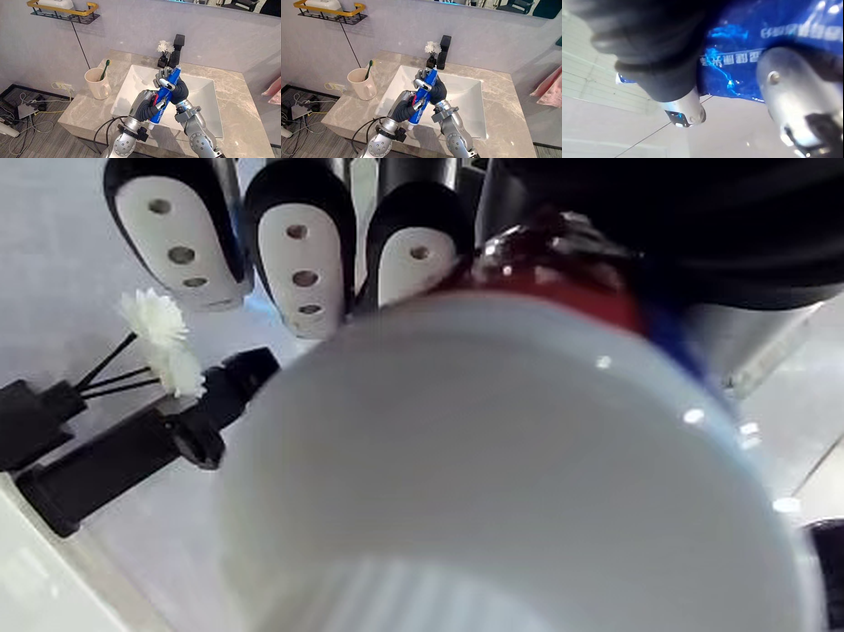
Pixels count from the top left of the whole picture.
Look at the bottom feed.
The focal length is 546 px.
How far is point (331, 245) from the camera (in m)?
0.10
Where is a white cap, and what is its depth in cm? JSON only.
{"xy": [523, 578], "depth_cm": 4.7}
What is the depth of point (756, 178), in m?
0.05
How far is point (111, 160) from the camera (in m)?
0.09
